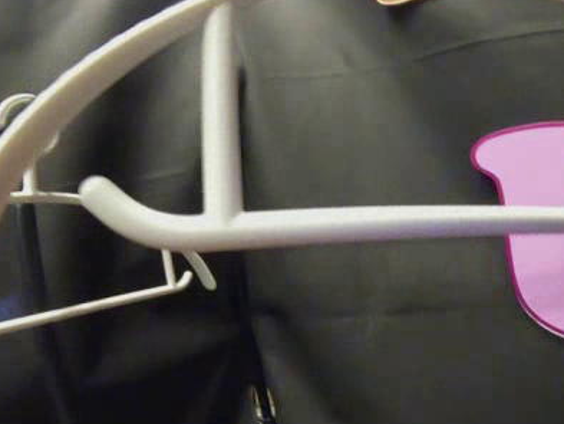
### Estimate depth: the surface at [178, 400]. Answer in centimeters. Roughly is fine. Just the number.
46

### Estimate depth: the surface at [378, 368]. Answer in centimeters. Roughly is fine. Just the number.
50

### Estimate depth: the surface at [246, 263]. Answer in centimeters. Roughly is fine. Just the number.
60

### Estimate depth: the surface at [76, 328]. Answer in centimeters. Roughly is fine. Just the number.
40

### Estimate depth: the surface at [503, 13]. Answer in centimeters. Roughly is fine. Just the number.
46

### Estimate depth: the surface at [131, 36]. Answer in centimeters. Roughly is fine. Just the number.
9

